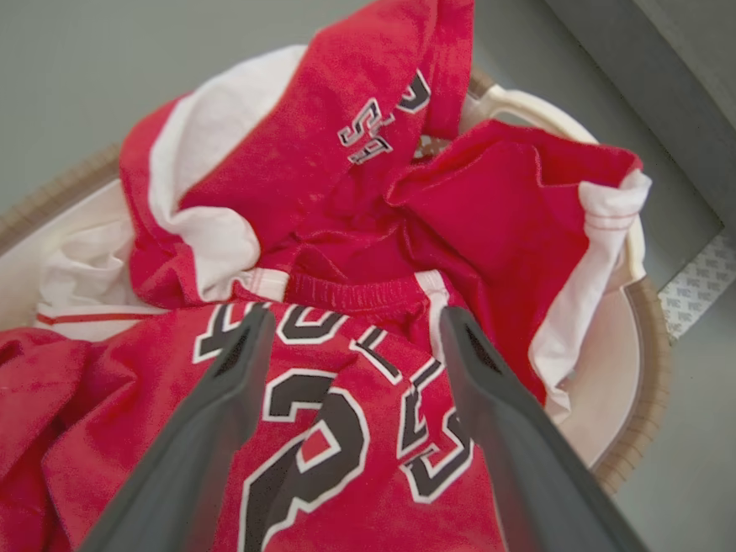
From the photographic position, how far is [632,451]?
6.80 inches

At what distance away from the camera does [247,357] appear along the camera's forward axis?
8.6cm

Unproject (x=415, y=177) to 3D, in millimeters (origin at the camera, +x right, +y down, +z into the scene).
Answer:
(25, -52, 219)

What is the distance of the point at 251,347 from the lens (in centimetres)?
8.9

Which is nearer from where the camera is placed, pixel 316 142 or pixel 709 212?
pixel 316 142

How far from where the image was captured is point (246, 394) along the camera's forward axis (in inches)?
3.20

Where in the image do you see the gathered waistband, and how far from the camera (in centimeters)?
[349, 289], 22.9 centimeters

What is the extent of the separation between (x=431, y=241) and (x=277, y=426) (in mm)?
144

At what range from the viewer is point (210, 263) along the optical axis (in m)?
0.195

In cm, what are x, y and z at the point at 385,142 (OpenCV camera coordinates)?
(0.9, -7.2, 22.4)

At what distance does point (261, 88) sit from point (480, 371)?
15.8 cm

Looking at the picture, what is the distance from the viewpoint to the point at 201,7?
0.367 meters

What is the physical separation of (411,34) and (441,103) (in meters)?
0.034

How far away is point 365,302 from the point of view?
227mm

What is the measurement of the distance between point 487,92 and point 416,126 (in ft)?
0.122

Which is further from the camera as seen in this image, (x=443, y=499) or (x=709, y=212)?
(x=709, y=212)

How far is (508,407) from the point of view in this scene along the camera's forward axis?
74 mm

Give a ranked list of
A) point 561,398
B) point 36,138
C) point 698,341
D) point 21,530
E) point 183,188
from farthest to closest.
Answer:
point 698,341 > point 36,138 > point 561,398 > point 183,188 > point 21,530
